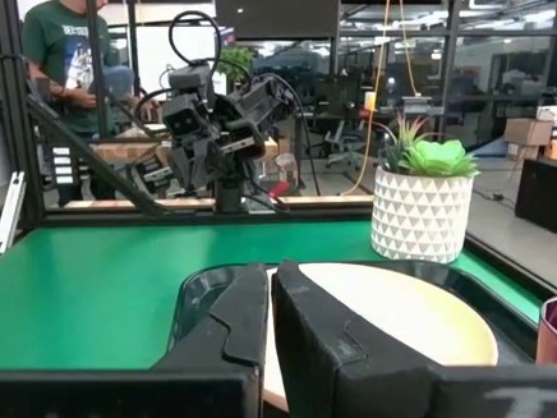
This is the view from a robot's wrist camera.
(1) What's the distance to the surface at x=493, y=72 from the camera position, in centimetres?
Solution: 465.2
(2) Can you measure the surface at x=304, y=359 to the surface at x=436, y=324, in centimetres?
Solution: 39.1
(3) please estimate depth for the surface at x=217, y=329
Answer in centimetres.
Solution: 6.8
